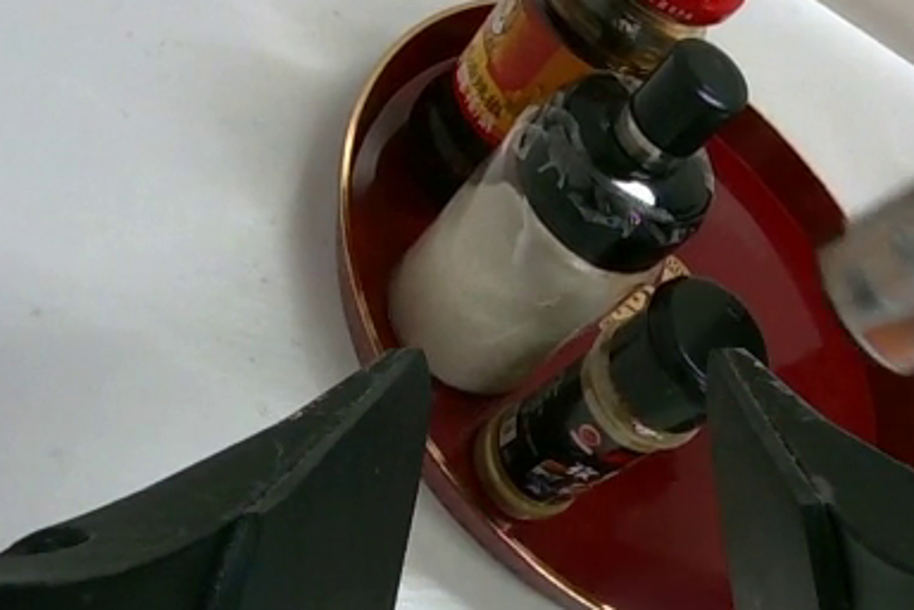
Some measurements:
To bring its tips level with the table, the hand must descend 15.7 cm.
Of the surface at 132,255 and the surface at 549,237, the surface at 549,237 is higher.
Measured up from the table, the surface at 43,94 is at 0.0 cm.
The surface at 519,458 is 2.7 cm above the table.
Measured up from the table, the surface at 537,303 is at 6.7 cm.
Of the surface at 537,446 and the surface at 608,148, the surface at 537,446 is lower.
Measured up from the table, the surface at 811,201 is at 1.7 cm.
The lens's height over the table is 26.7 cm.
